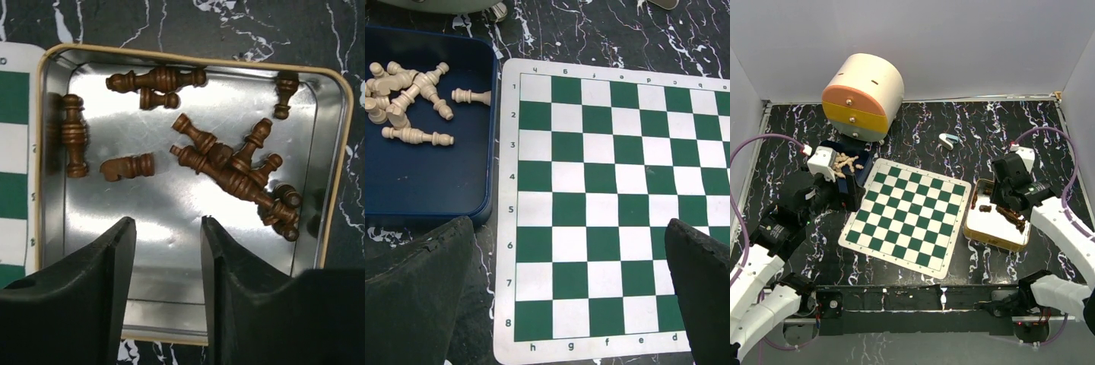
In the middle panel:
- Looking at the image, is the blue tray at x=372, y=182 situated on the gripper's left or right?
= left
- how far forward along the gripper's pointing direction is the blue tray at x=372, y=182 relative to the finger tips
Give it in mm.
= 127
